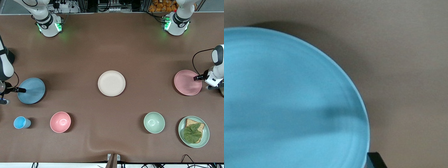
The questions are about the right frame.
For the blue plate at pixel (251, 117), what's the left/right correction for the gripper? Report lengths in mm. Roughly 46 millimetres left.
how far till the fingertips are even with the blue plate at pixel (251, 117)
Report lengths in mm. About 63 millimetres.
